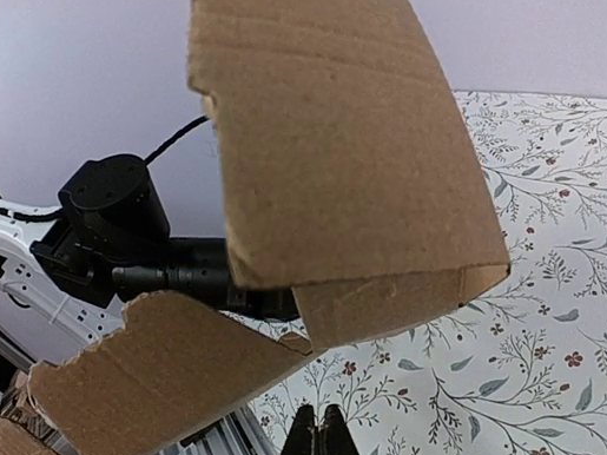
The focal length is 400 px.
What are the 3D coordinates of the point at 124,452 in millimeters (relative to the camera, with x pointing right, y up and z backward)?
(-57, -72, -106)

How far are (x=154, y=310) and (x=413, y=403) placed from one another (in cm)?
35.4

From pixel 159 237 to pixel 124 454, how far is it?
0.19 m

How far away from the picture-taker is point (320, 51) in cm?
6.8

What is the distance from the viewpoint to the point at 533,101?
611mm

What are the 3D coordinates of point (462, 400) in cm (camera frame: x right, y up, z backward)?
(15.5, -17.0, -34.9)

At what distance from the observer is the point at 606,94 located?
0.50 m

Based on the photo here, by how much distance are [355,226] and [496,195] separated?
533 millimetres

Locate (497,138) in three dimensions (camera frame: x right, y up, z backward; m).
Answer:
(0.322, 0.146, -0.601)

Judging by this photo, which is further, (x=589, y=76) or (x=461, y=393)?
(x=589, y=76)

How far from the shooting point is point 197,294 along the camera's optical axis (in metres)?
0.28

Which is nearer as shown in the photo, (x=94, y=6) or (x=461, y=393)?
(x=461, y=393)

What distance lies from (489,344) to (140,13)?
28.38 inches

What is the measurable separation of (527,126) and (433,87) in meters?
0.62

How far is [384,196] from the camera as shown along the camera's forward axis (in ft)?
0.20

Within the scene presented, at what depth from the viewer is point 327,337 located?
112 mm

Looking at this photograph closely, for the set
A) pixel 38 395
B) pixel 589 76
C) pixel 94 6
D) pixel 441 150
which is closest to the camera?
pixel 441 150

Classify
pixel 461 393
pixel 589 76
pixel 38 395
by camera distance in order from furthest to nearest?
pixel 589 76, pixel 461 393, pixel 38 395

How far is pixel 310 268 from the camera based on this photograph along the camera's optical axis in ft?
0.17

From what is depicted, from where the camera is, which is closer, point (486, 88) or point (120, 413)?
point (120, 413)

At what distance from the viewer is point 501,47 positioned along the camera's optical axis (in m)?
0.62

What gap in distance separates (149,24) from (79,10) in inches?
5.11

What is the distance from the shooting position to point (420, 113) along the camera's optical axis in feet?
0.24
